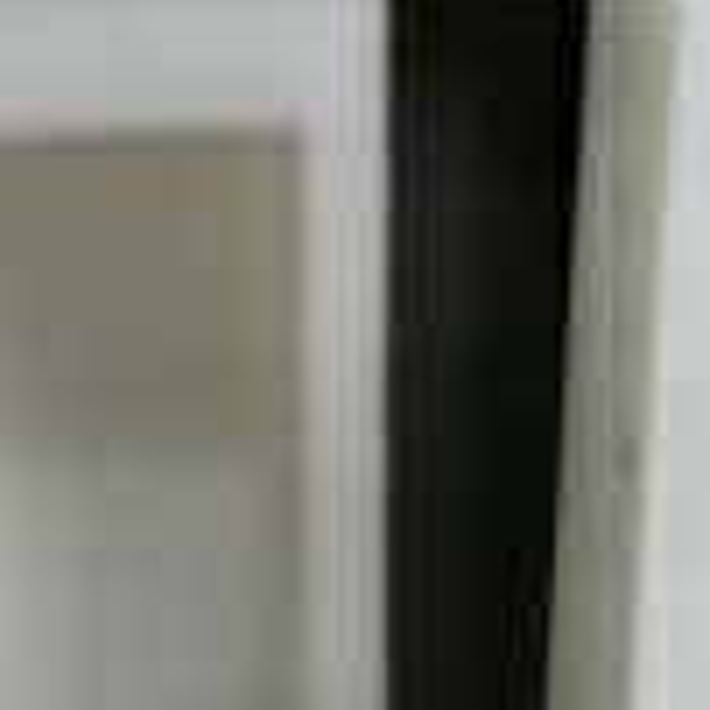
the surface at [418, 601] camera range: 19.0 cm
depth to the surface at [579, 678]: 18.5 cm
distance from camera to the surface at [622, 390]: 17.4 cm
